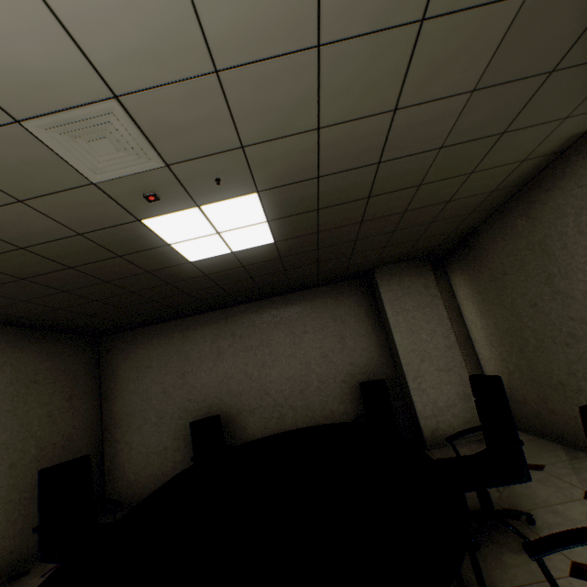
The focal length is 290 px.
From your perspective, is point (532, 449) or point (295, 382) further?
point (295, 382)

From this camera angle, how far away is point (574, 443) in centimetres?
346

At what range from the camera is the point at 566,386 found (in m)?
3.39

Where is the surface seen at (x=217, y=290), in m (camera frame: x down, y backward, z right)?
(-0.05, -4.55, -1.17)

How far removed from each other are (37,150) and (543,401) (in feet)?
18.3

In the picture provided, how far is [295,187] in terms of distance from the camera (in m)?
2.43

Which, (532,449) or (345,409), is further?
(345,409)

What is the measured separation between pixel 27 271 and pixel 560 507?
5.23m

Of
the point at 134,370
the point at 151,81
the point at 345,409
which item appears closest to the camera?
the point at 151,81

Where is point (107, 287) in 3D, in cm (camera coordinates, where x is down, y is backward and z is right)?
(-7, -355, -225)

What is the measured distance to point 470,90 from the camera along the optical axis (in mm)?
1843

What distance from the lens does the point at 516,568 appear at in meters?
1.98

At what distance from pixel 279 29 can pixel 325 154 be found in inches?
35.2

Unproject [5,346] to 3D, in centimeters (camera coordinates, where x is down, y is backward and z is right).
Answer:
(71, -397, -390)

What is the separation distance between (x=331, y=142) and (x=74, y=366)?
5.52 meters

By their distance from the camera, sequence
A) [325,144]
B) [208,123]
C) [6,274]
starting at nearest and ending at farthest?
[208,123], [325,144], [6,274]

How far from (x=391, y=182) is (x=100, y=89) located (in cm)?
222

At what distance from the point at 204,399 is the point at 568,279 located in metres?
5.42

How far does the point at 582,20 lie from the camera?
5.11 ft

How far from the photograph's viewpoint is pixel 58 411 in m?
4.53

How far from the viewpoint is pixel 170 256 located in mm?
3125

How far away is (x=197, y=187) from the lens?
2.17 m

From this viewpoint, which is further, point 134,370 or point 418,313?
point 134,370
